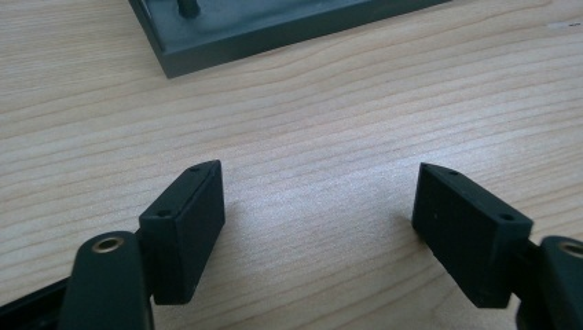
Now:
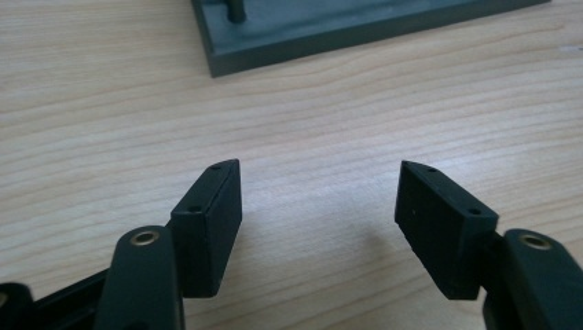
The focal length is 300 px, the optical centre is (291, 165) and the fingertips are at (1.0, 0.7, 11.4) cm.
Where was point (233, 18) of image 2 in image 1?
[185, 13]
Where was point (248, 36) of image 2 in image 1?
[204, 31]
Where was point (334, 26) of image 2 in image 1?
[300, 15]
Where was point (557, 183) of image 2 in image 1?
[546, 173]
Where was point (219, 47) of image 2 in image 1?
[171, 45]
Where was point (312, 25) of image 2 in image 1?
[275, 15]
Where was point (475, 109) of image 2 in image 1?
[454, 96]
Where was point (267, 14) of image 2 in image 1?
[223, 6]
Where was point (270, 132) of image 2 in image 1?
[228, 134]
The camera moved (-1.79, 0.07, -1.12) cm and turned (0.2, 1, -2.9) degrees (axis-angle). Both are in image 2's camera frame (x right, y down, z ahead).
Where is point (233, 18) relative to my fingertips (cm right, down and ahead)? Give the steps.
Same point in image 1: (185, 13)
Lens distortion: small
Corrected for the turn = (185, 13) rotated by (-0.2, -1, 2.9) degrees = (187, 8)
Shift in x = 187 - 233 = -46 px
Pixels from centre = 187 - 291 = -104 px
Depth = (focal length · move right - pixels from centre · move ahead) / shift = (300 · (-1.79) - (-104) · (-1.12)) / (-46) = (-537 - 116.48) / (-46) = -653.48 / (-46) = 14.2 cm
Right of the camera = (x - centre x) · depth / focal length = (233 - 291) · 14.2 / 300 = -2.7 cm
Down from the camera = (y - centre y) · depth / focal length = (18 - 165) · 14.2 / 300 = -7.0 cm
From the fingertips = (right, down, depth) - fingertips = (-2.7, -7.0, 14.2) - (1.0, 0.7, 11.4) = (-3.7, -7.7, 2.8) cm
Is that point where the fingertips would close? no
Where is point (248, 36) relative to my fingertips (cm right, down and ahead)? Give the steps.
Same point in image 1: (204, 31)
Lens distortion: small
Corrected for the turn = (204, 31) rotated by (-0.2, -1, 2.9) degrees = (205, 27)
Shift in x = 205 - 248 = -43 px
Pixels from centre = 205 - 291 = -86 px
Depth = (focal length · move right - pixels from centre · move ahead) / shift = (300 · (-1.79) - (-86) · (-1.12)) / (-43) = (-537 - 96.32) / (-43) = -633.32 / (-43) = 14.7 cm
Right of the camera = (x - centre x) · depth / focal length = (248 - 291) · 14.7 / 300 = -2.1 cm
Down from the camera = (y - centre y) · depth / focal length = (36 - 165) · 14.7 / 300 = -6.3 cm
From the fingertips = (right, down, depth) - fingertips = (-2.1, -6.3, 14.7) - (1.0, 0.7, 11.4) = (-3.1, -7.0, 3.3) cm
Is that point where the fingertips would close? no
